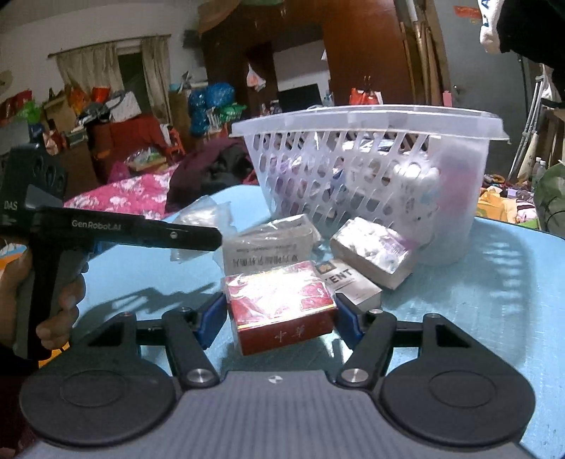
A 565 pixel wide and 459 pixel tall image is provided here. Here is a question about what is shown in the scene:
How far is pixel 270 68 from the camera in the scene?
2.98 m

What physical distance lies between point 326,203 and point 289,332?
171 mm

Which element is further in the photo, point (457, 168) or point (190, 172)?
point (190, 172)

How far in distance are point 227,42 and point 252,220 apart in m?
3.46

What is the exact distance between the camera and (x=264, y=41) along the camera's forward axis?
7.826ft

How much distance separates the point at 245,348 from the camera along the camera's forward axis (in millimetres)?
108

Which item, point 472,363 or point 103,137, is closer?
point 472,363

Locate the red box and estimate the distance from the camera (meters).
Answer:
(281, 305), 0.116 meters

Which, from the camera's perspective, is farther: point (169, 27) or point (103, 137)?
point (169, 27)

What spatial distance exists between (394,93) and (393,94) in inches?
0.71

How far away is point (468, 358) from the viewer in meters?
0.05

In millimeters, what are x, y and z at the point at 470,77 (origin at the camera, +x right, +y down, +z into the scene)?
(1672, -1385, 1521)

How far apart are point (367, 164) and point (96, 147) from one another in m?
3.22

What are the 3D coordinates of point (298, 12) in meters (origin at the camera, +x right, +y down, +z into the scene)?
(0.195, -2.266, 1.955)

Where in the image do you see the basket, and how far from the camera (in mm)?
(371, 166), 201 mm

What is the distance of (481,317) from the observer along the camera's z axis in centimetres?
14.0

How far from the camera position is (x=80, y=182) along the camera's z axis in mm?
2268

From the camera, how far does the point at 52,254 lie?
13.8 cm

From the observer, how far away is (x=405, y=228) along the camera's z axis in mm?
208
